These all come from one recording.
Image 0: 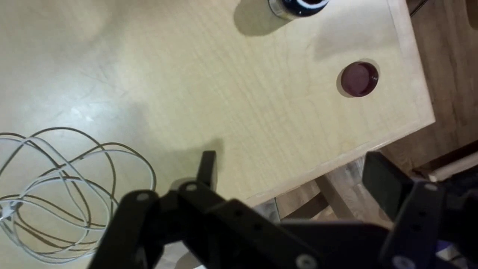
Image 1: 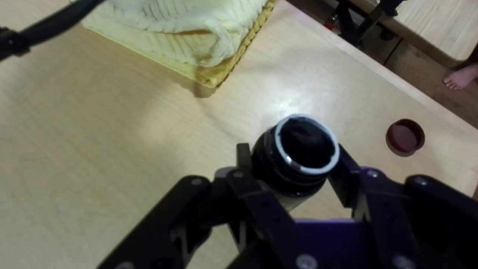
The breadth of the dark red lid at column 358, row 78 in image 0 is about 4 centimetres.
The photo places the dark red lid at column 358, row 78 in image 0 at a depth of 32 centimetres.
